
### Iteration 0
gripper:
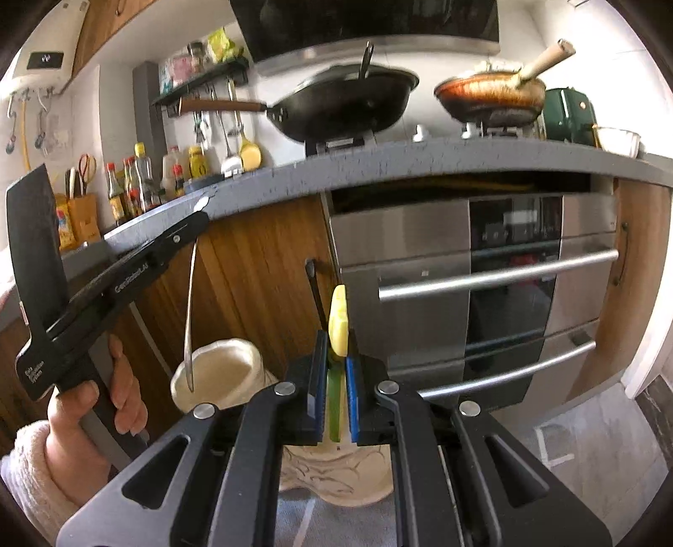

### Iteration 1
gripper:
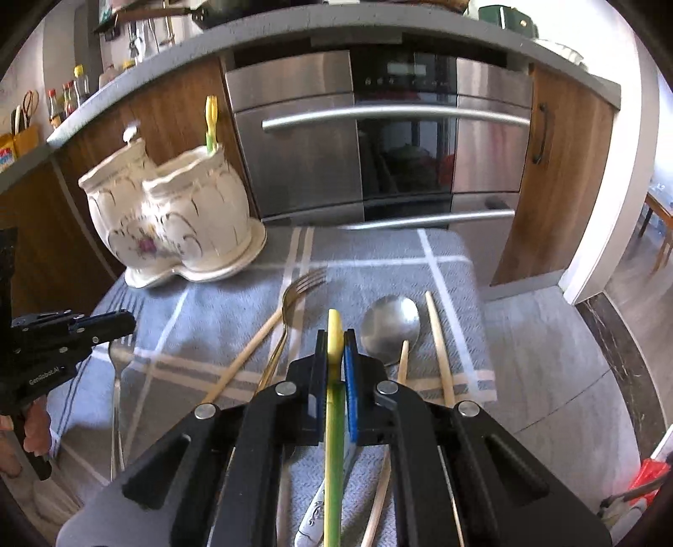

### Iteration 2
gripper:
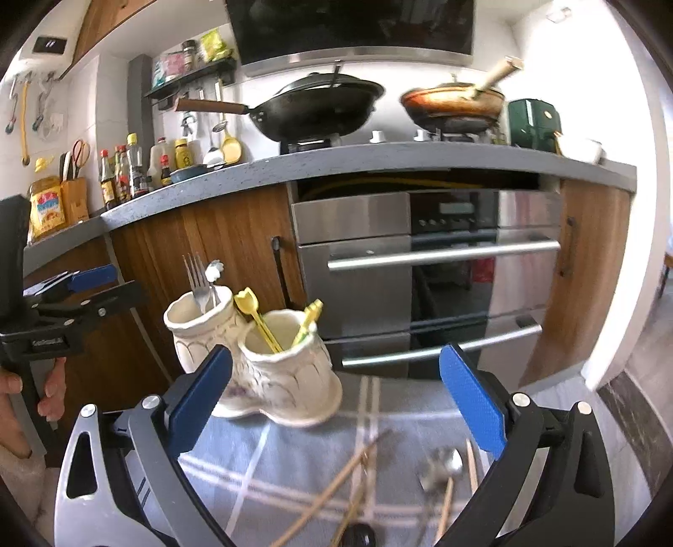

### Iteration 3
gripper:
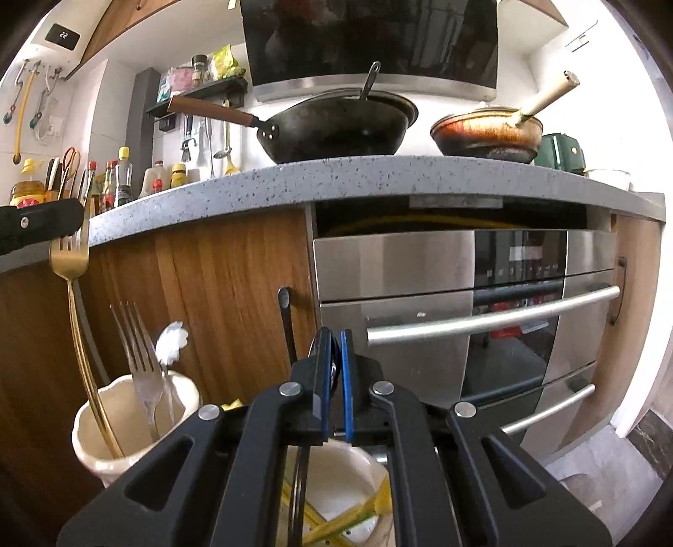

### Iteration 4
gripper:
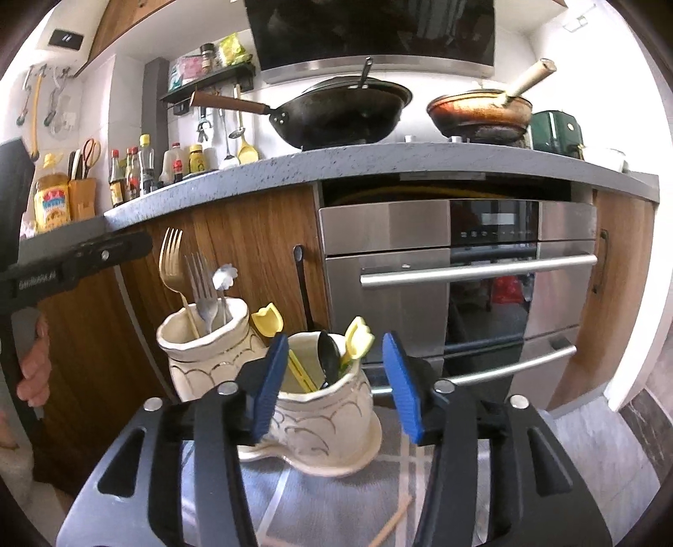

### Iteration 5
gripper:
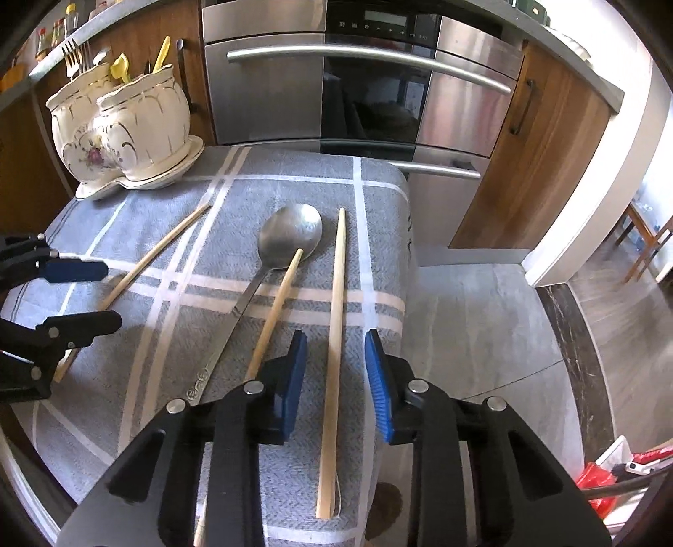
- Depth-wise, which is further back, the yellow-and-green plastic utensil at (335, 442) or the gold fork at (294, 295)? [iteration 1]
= gold fork
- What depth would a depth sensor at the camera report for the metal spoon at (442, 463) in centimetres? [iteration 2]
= 18.2
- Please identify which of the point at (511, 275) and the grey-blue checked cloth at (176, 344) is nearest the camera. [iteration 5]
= grey-blue checked cloth at (176, 344)
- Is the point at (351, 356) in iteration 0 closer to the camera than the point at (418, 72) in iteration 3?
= Yes
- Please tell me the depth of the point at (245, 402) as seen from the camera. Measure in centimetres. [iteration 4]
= 7.4
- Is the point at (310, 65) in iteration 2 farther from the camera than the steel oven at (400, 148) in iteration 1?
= Yes
